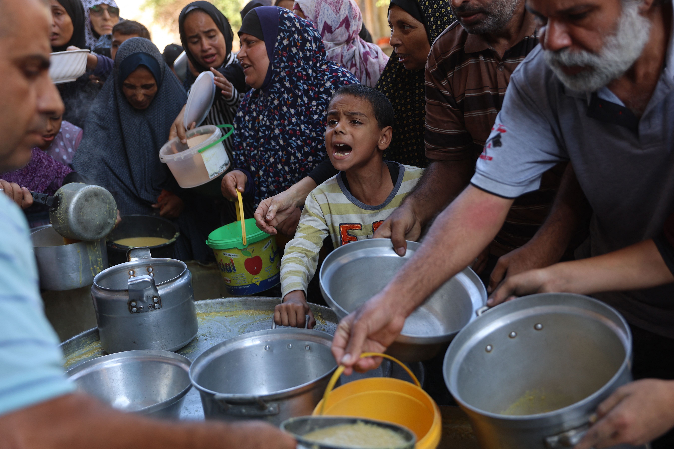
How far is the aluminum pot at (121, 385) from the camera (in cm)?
144.4
